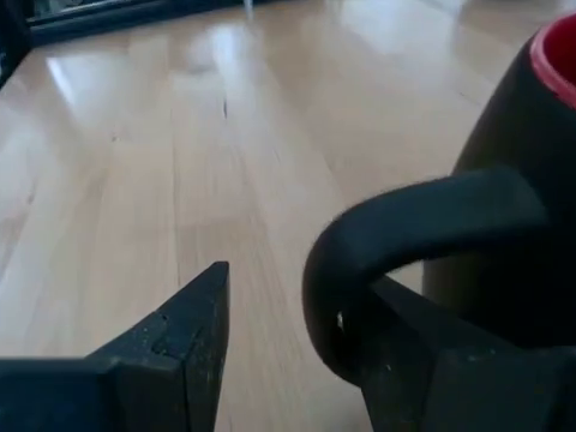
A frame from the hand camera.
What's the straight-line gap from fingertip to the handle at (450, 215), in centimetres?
5.3 cm.
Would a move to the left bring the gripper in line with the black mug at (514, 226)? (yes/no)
No.
